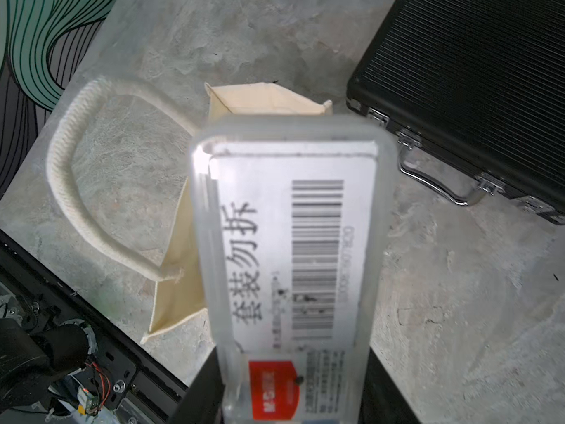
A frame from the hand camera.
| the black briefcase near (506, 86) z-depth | 312 mm. |
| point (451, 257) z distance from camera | 356 mm. |
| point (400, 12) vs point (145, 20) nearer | Point (400, 12). |
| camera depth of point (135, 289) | 428 mm. |
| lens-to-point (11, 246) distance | 472 mm. |
